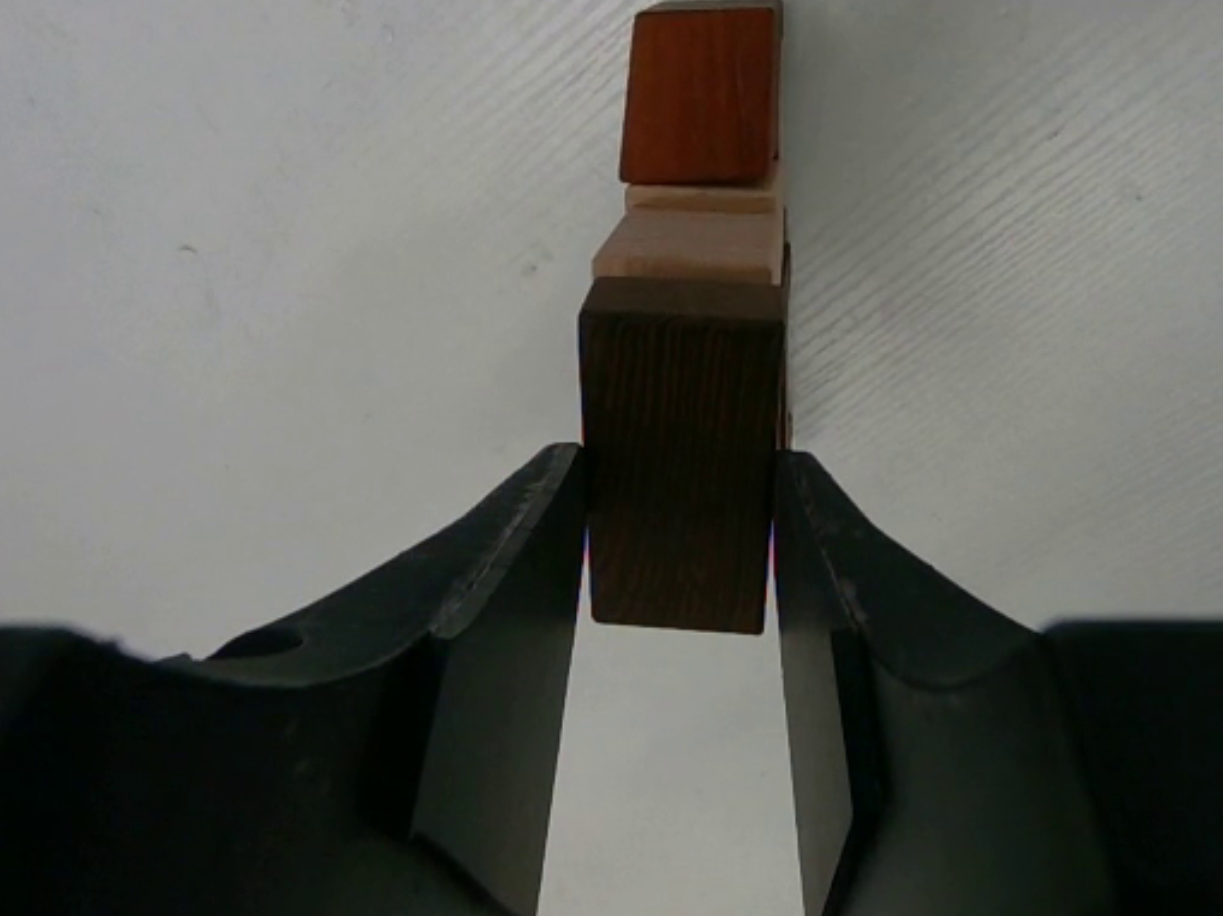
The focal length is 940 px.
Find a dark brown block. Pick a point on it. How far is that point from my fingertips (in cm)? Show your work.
Where the fingertips would meet: pixel (681, 471), depth ≈ 14.9 cm
Dark brown block: pixel (681, 354), depth ≈ 14.1 cm
Ahead = object depth − fingertip depth = 14.1 − 14.9 = -0.8 cm
Right of the fingertips ≈ 0.0 cm
Down from the fingertips ≈ -1.8 cm
Straight-line distance = √(ahead² + right² + down²) = √((-0.8)² + 0.0² + (-1.8)²) = 2.0 cm
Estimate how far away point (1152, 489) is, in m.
0.26
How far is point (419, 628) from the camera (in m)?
0.08
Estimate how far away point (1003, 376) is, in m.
0.25
